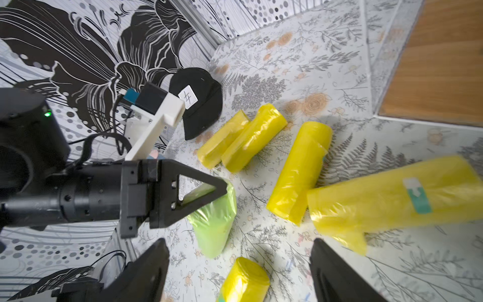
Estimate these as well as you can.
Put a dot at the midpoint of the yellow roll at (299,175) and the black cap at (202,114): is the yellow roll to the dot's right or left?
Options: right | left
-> right
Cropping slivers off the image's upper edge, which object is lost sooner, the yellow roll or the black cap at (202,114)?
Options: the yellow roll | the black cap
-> the black cap
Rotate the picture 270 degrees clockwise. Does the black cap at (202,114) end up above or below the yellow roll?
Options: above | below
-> below
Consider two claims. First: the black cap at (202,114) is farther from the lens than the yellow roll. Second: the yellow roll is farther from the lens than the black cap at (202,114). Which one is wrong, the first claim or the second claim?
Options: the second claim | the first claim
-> the second claim
